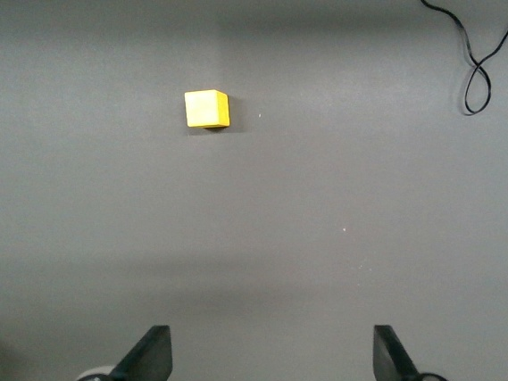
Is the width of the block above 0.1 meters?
No.
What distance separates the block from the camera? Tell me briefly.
Around 0.506 meters.
